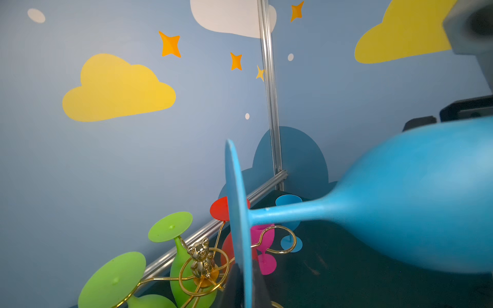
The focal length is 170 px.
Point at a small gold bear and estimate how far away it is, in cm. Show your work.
Location: (202, 265)
Edges: (197, 242), (205, 276)
Size in the image = √((205 - 197)² + (276 - 242)²) = 35 px
Physical size ≈ 4.1 cm
Distance from the camera = focal length · physical size / size in the image = 170 · 4.1 / 35 = 19.9 cm
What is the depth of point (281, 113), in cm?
82.0
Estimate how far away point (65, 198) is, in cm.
38.7
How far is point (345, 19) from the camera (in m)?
0.549
